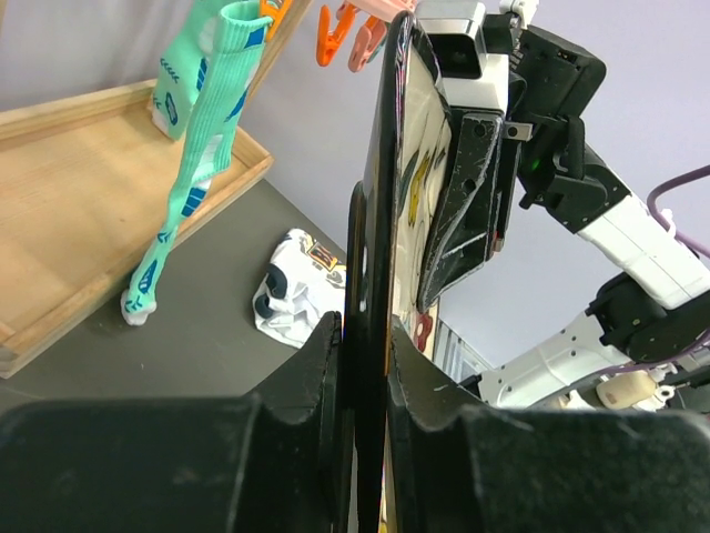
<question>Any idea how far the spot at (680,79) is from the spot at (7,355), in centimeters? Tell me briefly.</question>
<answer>distance from the spot at (680,79) to the spot at (7,355) is roughly 90.8 centimeters</answer>
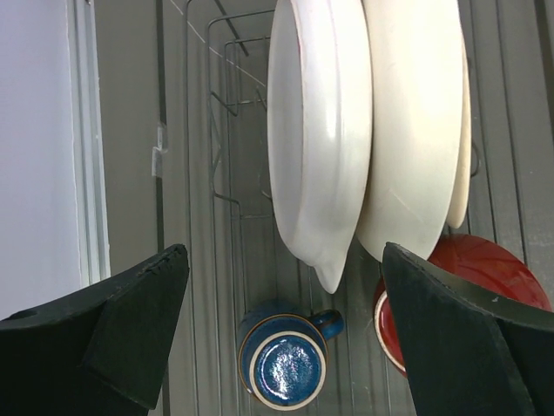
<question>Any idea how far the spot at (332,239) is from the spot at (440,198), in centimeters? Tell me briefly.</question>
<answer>distance from the spot at (332,239) to the spot at (440,198) is roughly 5.7 centimeters</answer>
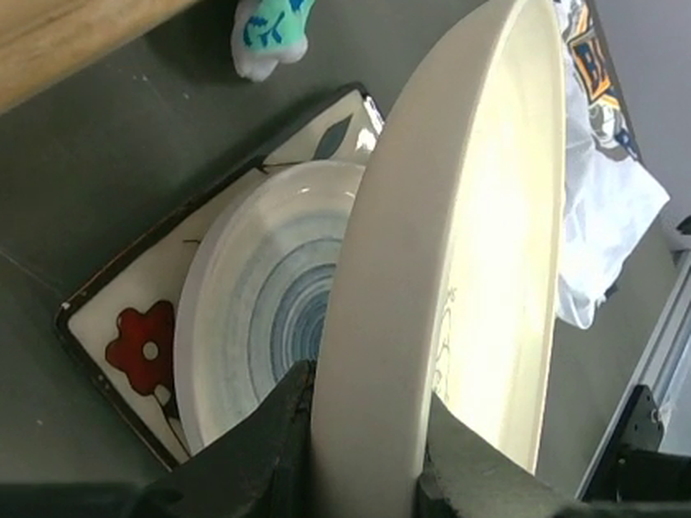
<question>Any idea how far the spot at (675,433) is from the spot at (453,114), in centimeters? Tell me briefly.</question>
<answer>distance from the spot at (675,433) to the spot at (453,114) is roughly 70.4 centimeters</answer>
